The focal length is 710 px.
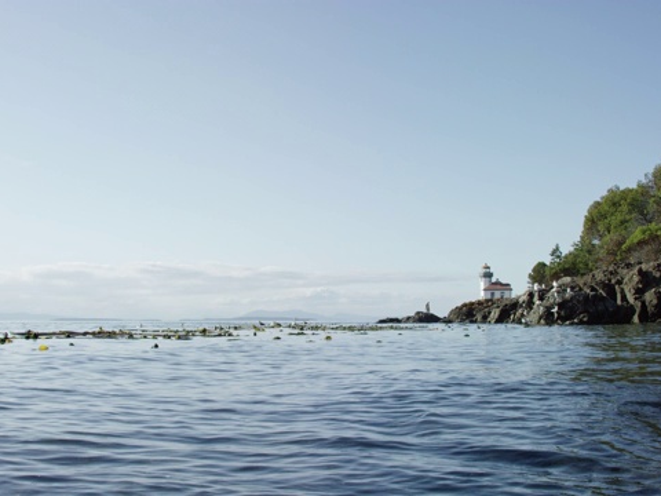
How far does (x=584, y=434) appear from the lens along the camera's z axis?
1327 cm

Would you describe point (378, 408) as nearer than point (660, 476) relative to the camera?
No

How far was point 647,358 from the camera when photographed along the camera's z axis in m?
29.5

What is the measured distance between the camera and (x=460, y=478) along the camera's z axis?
9.97 m

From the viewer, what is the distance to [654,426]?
45.9ft

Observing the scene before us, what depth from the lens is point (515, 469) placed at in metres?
10.6

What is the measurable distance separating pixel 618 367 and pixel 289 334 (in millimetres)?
43382

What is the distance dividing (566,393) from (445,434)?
7.23 meters

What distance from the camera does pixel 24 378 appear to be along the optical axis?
23508 millimetres

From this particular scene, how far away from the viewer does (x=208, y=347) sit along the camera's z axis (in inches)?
1704

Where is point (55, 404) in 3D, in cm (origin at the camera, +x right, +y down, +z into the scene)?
(-678, 386, 1721)

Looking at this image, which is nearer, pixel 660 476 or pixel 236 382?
pixel 660 476

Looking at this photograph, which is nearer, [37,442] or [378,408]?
[37,442]

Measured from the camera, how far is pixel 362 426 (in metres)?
14.3

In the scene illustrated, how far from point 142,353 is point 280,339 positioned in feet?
63.6

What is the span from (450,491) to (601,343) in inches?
1397

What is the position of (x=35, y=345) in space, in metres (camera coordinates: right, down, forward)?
(-18.85, 6.20, 44.42)

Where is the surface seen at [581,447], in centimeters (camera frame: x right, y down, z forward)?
(425, 337, 1212)

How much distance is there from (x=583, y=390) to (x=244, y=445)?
37.4 feet

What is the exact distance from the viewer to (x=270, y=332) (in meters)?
71.8

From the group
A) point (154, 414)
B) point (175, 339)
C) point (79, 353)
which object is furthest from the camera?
point (175, 339)

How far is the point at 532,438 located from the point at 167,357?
2483cm

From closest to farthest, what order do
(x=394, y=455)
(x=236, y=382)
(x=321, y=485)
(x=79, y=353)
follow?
(x=321, y=485), (x=394, y=455), (x=236, y=382), (x=79, y=353)
